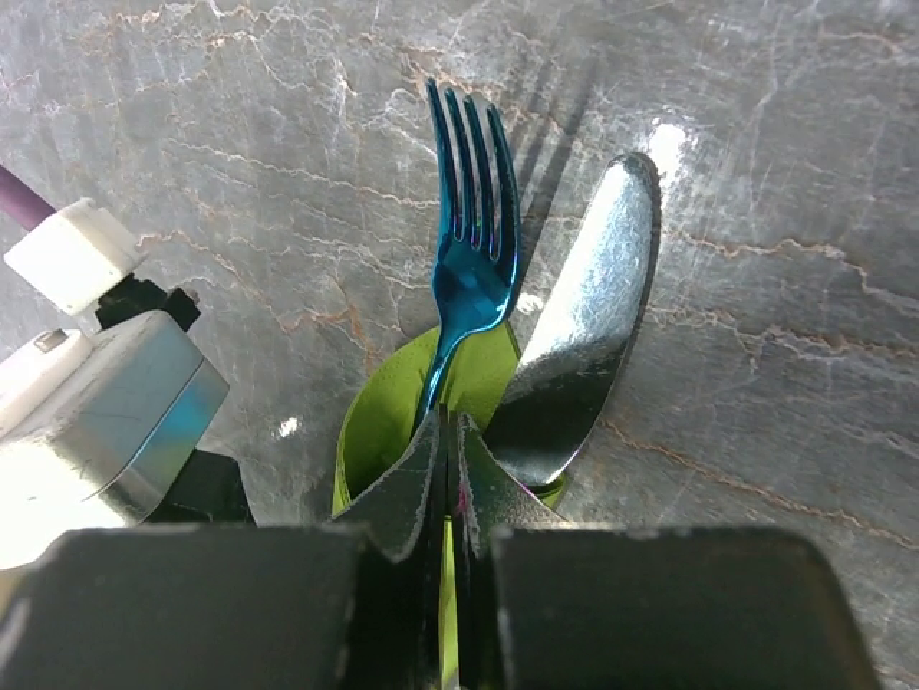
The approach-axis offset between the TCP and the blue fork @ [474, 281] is 0.018 m.
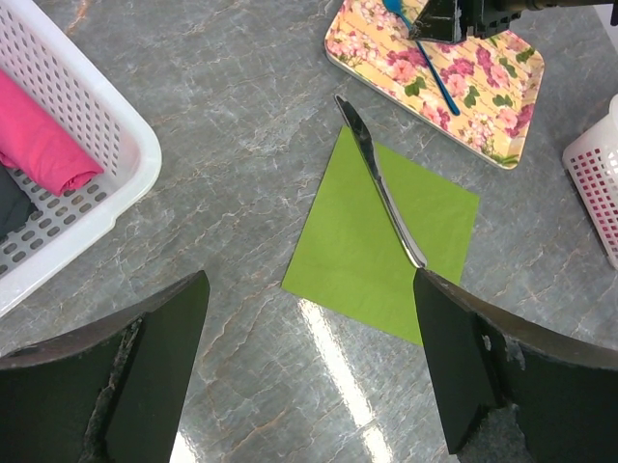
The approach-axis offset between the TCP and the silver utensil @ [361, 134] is 0.290 m.
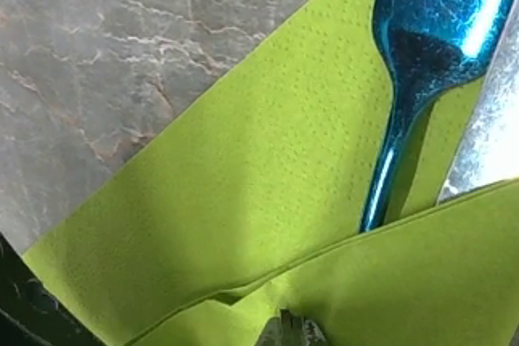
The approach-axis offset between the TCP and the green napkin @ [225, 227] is 0.024 m.
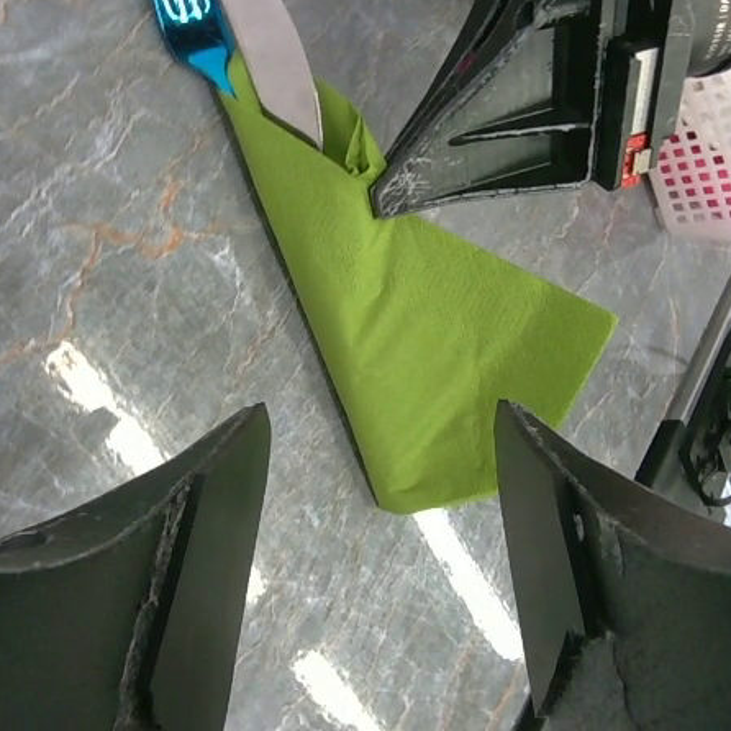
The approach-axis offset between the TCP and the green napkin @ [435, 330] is 0.088 m.
